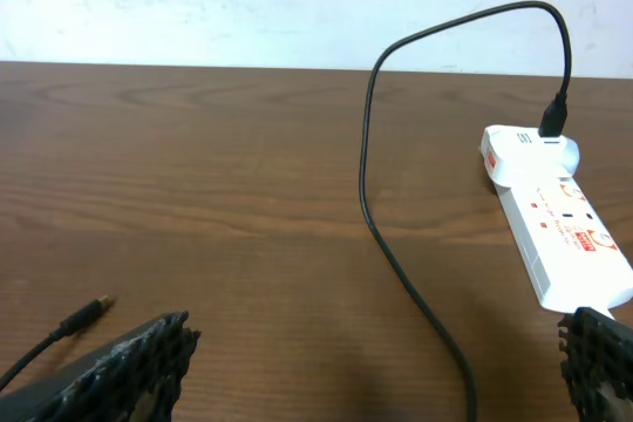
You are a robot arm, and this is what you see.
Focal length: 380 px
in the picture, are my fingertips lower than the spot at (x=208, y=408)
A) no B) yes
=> A
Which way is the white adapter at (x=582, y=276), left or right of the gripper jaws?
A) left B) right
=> B
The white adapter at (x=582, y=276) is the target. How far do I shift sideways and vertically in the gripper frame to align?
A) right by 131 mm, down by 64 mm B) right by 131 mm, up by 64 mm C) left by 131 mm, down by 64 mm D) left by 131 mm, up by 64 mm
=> A
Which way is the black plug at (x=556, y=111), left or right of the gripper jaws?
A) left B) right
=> B
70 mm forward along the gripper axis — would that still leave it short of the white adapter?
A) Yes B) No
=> A
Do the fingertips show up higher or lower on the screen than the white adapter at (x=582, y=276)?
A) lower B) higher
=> A
